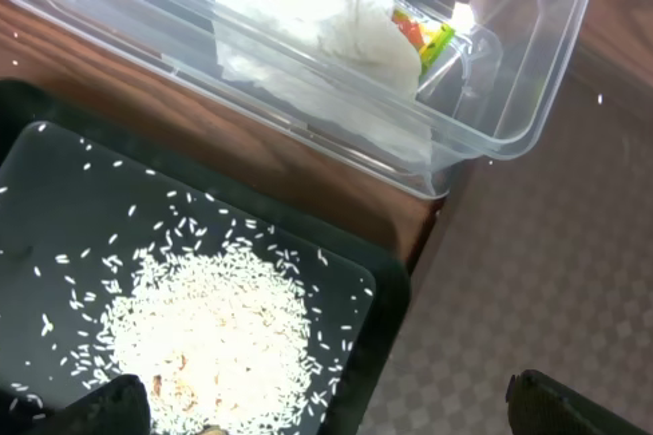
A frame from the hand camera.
Prompt: distance left right from fingers to the black tray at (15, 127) (millimeters)? Positive means left.
Response: 190

Prompt: Tell me the distance between the camera and the black tray. Use millimeters.
Response: 265

Prompt: The black tray - up or down from the tool axis in the wrist image?
Response: up

